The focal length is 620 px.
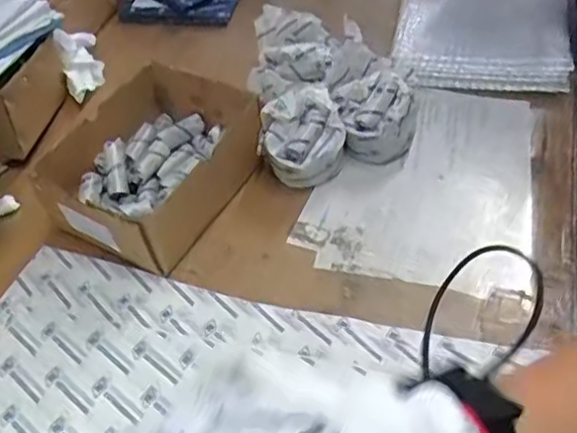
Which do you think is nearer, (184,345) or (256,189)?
(184,345)

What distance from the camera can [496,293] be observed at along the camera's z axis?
58.5cm

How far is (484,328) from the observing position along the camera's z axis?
1.823 feet

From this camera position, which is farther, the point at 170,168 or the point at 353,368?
the point at 170,168

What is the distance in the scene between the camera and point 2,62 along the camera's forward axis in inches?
26.89

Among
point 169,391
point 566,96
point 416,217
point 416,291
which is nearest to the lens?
point 169,391

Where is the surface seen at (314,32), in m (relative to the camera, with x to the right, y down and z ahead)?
(0.032, -0.231, 0.776)

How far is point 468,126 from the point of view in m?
0.760

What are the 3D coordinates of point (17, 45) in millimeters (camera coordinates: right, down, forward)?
(-309, -195, 707)

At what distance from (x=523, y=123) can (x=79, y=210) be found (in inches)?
21.05

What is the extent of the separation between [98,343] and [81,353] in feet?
0.055

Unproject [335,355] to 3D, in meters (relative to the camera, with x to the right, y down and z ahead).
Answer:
(0.041, 0.122, 0.544)

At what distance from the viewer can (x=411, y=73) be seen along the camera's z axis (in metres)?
0.759

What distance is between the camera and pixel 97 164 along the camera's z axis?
68.4 centimetres

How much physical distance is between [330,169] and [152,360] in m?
0.274

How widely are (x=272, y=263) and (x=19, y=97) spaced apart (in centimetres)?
35.7

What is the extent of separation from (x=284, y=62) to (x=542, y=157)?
32.4cm

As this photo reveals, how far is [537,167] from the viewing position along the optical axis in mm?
705

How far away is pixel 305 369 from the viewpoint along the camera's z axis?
53.1cm

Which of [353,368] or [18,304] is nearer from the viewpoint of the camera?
[353,368]

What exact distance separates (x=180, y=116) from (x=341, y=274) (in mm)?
296

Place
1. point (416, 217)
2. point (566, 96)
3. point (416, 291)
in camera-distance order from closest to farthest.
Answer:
1. point (416, 291)
2. point (416, 217)
3. point (566, 96)

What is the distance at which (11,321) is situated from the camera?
58.8 centimetres
